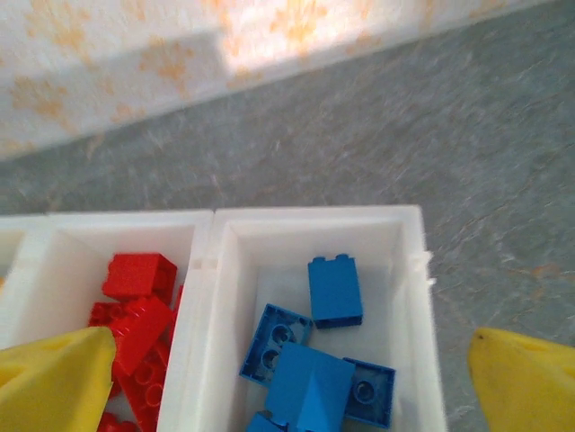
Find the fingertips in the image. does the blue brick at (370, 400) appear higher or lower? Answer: lower
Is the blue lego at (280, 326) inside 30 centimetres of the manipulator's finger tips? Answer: yes
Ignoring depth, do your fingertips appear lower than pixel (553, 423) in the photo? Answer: no
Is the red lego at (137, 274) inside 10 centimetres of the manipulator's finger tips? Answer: no
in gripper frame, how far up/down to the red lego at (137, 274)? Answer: 7.8 centimetres down
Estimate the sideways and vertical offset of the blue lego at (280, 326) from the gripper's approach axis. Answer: 0.7 centimetres to the left, 9.3 centimetres down
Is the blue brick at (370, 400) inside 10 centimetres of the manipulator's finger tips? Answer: no
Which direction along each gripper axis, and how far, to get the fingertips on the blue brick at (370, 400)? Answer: 4.5 centimetres to the right, 11.1 centimetres down, 6.5 centimetres forward
